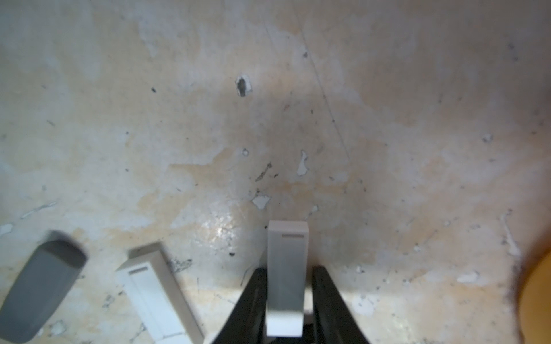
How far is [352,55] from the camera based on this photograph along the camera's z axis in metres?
0.073

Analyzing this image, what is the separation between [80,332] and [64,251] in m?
0.047

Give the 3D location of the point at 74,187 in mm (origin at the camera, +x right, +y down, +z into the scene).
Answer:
(-90, 8, 83)

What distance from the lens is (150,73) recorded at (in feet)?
0.241

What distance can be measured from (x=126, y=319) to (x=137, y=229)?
50 mm

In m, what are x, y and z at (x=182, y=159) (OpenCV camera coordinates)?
(-0.042, -0.004, 0.081)

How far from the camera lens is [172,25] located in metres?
0.070

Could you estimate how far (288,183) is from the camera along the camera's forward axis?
0.274 ft

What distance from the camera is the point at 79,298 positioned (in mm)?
96

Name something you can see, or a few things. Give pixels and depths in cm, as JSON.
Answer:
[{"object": "white usb flash drive", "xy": [286, 256], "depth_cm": 8.1}]

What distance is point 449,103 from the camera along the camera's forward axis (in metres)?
0.077

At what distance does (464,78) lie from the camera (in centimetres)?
7.5

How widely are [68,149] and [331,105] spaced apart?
10.9 cm

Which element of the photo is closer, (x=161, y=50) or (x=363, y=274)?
(x=161, y=50)

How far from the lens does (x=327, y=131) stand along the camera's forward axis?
0.258 feet
